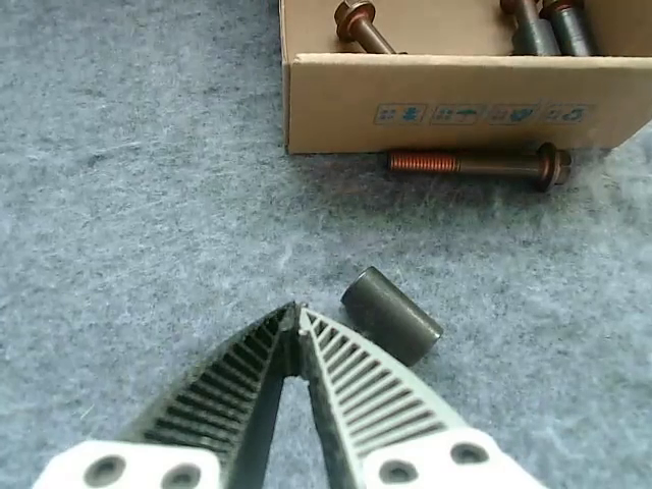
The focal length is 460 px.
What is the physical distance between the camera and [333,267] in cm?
18.0

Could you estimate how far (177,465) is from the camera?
0.236 feet

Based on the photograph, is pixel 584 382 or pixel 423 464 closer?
pixel 423 464

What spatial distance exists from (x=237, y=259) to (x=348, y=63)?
0.083 m

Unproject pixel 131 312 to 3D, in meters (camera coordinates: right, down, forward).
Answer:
(-0.071, 0.025, 0.170)

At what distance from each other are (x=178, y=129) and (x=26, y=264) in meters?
0.080

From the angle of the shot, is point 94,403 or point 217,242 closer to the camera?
point 94,403

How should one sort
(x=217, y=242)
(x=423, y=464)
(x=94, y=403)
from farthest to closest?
(x=217, y=242)
(x=94, y=403)
(x=423, y=464)

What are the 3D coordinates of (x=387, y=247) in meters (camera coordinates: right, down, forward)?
(0.025, 0.001, 0.185)

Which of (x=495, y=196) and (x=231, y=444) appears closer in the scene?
(x=231, y=444)

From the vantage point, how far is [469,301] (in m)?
0.178

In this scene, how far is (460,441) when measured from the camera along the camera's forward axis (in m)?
0.078

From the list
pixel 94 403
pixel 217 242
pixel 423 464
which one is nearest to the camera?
pixel 423 464

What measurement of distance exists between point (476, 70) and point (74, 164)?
163 millimetres

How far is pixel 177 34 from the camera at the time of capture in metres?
0.224

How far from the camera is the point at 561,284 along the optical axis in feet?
0.598

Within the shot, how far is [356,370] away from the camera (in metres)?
0.103

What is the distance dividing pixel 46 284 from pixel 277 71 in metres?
0.134

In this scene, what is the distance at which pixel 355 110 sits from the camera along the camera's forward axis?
17.3cm

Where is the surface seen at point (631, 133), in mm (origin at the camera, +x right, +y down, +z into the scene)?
(133, -48, 201)

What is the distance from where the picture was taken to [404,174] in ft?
0.654

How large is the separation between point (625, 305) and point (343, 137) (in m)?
0.129

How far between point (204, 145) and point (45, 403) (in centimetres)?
11.5
